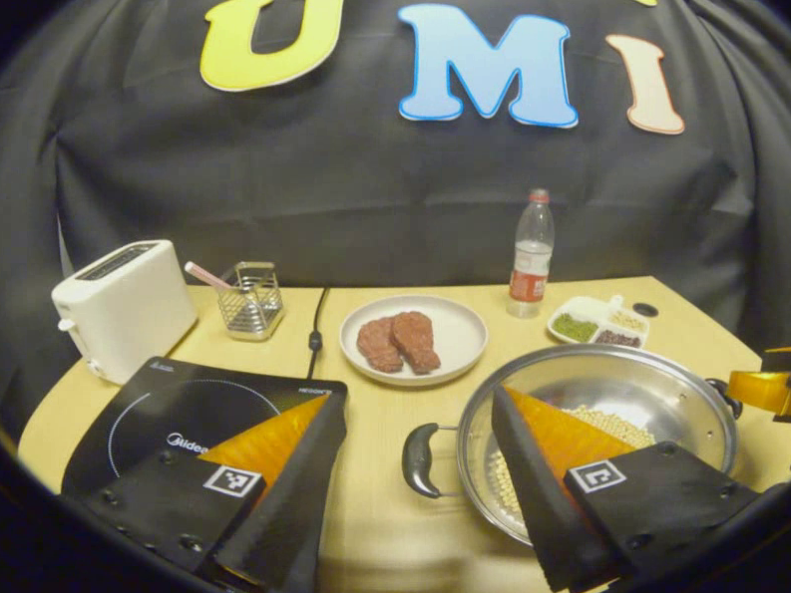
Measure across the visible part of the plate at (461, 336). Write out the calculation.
Real size ~ 21.4 cm
Opposite edges: (339, 340), (487, 340)
Size in the image = 487 - 339 = 148 px
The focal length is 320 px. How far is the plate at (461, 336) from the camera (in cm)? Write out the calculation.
Depth = focal length * real size / size in the image = 320 * 21.4 / 148 = 46.3 cm
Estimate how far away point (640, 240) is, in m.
0.61
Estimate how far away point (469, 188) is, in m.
0.59
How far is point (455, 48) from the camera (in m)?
0.48
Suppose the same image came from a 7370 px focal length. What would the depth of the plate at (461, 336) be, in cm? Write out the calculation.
Depth = focal length * real size / size in the image = 7370 * 21.4 / 148 = 1065.7 cm
